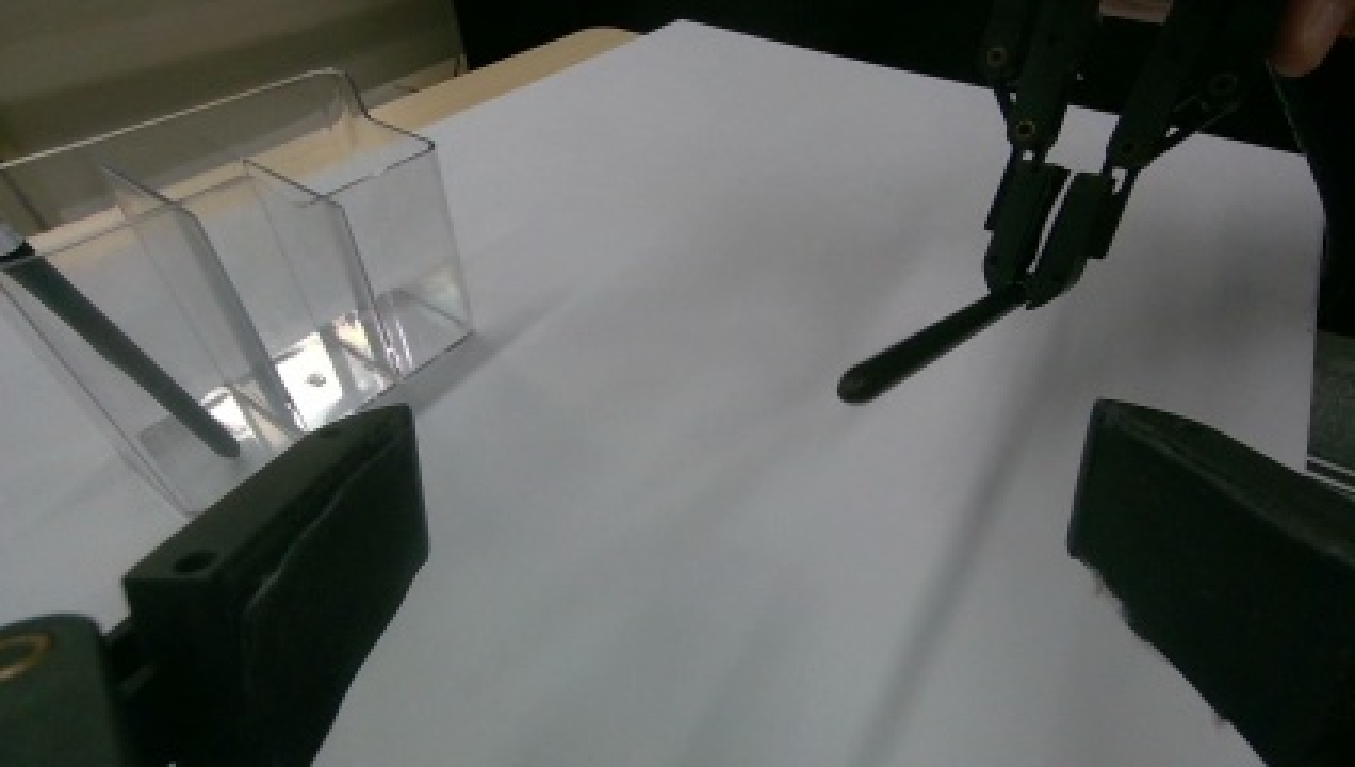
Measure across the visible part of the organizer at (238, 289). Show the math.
Physical span ~ 12.7 cm
Opposite edges: (45, 354), (452, 232)
Apparent span = sqrt((452 - 45)**2 + (354 - 232)**2) = 425 px
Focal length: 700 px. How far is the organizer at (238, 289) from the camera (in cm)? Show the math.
Depth = focal length * physical span / apparent span = 700 * 12.7 / 425 = 20.9 cm
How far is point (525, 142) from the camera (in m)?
0.45
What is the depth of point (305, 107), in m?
0.26
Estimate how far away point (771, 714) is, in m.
0.19
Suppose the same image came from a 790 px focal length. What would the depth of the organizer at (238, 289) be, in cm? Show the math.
Depth = focal length * physical span / apparent span = 790 * 12.7 / 425 = 23.6 cm
